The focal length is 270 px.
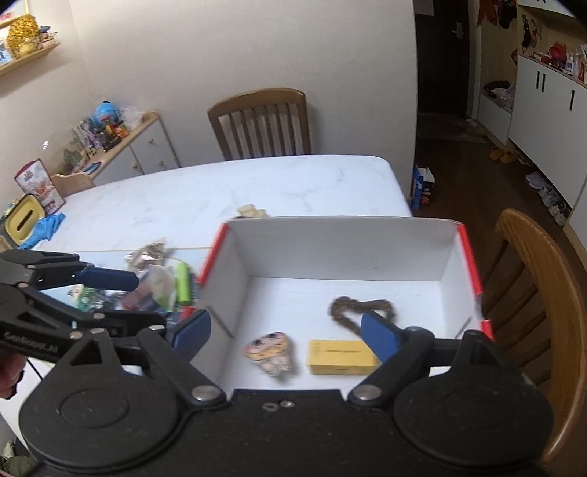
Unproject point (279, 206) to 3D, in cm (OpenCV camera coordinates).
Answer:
(-1.5, -8.3, 50.7)

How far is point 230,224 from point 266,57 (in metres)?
1.06

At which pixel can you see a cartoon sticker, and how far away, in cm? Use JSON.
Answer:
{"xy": [270, 350], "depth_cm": 28.6}

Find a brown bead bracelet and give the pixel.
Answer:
[361,310]

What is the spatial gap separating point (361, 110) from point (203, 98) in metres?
0.77

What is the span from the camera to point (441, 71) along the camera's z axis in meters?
2.00

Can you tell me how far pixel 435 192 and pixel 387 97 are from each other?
81.1cm

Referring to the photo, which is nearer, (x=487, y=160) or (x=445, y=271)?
(x=445, y=271)

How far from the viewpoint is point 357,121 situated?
1179 millimetres

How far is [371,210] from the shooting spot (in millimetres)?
458

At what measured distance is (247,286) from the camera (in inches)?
15.34

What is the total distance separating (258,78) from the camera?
1.07 meters

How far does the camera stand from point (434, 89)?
2154mm

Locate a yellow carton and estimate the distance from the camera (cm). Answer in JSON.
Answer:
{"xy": [341, 358], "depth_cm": 26.3}

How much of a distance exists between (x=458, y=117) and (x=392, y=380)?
320.3 cm

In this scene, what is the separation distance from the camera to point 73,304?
385 millimetres

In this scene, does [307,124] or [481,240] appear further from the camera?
[481,240]

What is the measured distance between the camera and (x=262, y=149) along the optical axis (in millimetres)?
1271

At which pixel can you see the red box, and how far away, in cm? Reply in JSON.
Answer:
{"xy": [467, 257], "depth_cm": 23.3}

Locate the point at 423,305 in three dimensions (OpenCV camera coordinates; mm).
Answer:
(175, 70, 318)

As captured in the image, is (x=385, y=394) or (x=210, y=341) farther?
(x=210, y=341)
